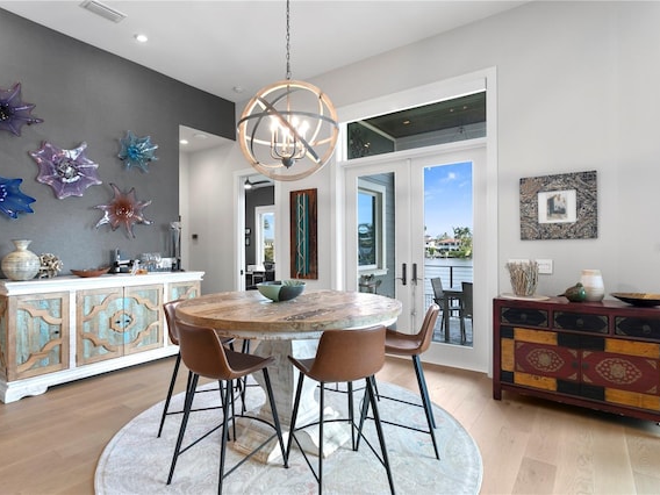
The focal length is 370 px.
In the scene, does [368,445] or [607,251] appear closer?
[368,445]

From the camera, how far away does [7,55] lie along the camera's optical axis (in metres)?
3.30

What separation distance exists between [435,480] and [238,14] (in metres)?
3.93

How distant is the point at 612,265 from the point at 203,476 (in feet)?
10.5

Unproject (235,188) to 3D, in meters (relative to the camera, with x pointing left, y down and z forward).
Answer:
(1.42, -0.88, 5.50)

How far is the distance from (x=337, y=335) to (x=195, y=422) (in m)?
1.53

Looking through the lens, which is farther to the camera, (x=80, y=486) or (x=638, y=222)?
(x=638, y=222)

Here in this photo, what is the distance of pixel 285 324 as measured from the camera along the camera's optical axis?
1702 millimetres

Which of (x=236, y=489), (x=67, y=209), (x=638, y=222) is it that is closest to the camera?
(x=236, y=489)

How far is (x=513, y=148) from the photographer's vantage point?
3.31 meters

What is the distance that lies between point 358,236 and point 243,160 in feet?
7.29

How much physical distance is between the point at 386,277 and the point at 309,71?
8.81 feet

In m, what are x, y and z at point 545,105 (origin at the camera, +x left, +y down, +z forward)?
(-1.84, -1.21, 3.17)

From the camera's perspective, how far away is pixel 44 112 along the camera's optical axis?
353 cm

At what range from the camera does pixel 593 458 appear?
2.13 m

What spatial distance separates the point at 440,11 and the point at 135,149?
3491mm

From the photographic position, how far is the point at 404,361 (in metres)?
3.95

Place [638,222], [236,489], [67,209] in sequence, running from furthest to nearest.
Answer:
[67,209] → [638,222] → [236,489]

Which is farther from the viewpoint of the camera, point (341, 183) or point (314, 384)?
point (341, 183)

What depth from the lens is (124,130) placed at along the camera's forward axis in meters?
4.20

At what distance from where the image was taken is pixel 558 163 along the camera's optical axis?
311 centimetres

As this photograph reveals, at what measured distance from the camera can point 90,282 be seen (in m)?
3.40

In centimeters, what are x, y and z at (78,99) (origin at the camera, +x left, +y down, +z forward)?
(262, -154, 379)
